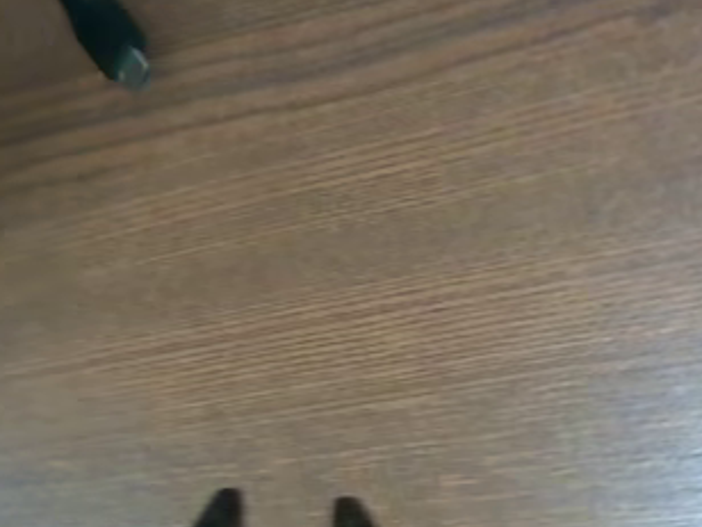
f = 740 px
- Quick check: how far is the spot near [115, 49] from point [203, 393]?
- 12.4 cm
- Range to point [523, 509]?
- 24.8 cm
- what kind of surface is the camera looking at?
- a brown wood-grain surface
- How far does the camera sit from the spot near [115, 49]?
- 24.9 cm
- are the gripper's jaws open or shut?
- open
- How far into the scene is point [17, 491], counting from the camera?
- 27.6 cm
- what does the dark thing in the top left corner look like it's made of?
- maybe plastic, hard to tell
